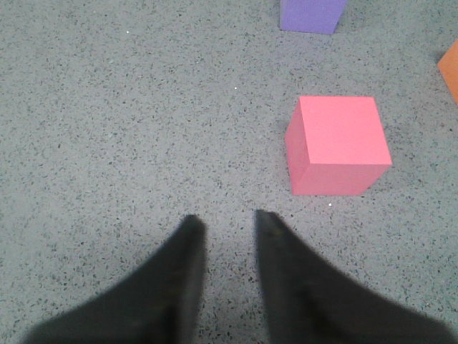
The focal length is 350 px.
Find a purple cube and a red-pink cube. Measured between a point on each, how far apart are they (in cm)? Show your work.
Purple cube: pixel (311, 14), depth ≈ 37.7 cm
Red-pink cube: pixel (336, 143), depth ≈ 25.6 cm
Gap in the image plane ≈ 14.2 cm
Depth gap = 37.7 − 25.6 = 12.1 cm
Total distance = √(gap in the image plane² + depth gap²) = √(14.2² + 12.1²) = 18.7 cm
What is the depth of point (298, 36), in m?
0.392
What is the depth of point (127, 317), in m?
0.061
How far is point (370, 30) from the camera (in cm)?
40.5
